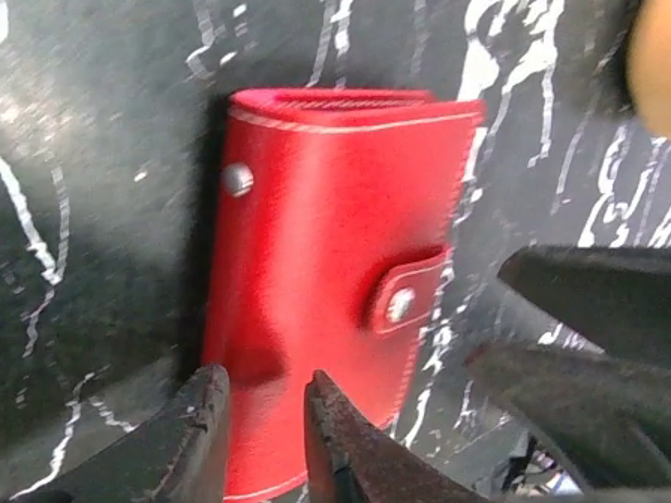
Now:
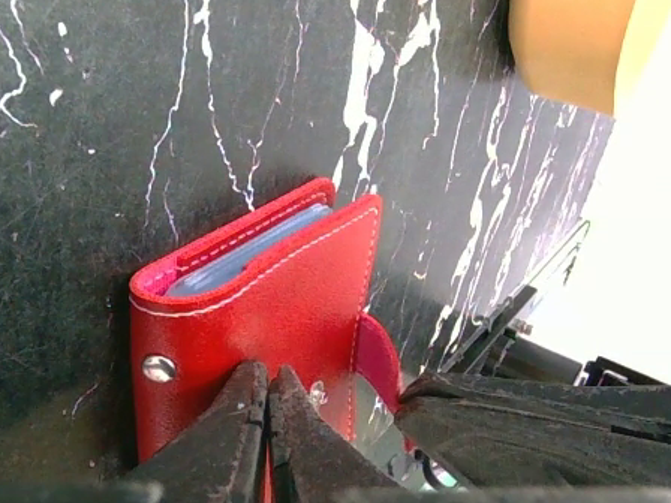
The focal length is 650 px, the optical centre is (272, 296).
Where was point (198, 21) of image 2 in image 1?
[334, 21]
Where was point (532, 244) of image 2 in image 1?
hidden
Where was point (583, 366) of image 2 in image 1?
out of view
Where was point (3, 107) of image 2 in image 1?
[192, 59]
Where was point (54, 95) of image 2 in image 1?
[226, 57]
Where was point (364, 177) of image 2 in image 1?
[468, 179]
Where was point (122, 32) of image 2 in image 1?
[279, 19]
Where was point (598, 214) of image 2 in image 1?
out of view
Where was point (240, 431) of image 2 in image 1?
on the gripper
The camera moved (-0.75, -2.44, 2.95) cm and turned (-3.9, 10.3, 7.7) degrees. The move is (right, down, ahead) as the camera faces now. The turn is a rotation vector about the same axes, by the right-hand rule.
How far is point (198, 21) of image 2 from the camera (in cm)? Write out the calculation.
In image 1: (334, 21)
Lens distortion: small
Corrected for the turn = (334, 21) rotated by (3.9, -10.3, -7.7) degrees = (175, -32)
Shift in y = -32 - 21 = -53 px
Pixels from centre = -32 - 296 = -328 px
Depth = (focal length · move down - pixels from centre · move ahead) / shift = (650 · (-2.44) - (-328) · 2.95) / (-53) = (-1586 - (-967.6)) / (-53) = -618.4 / (-53) = 11.7 cm
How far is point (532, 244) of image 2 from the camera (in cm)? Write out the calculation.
In image 1: hidden, so can't triangulate
Estimated depth ≈ 48.1 cm
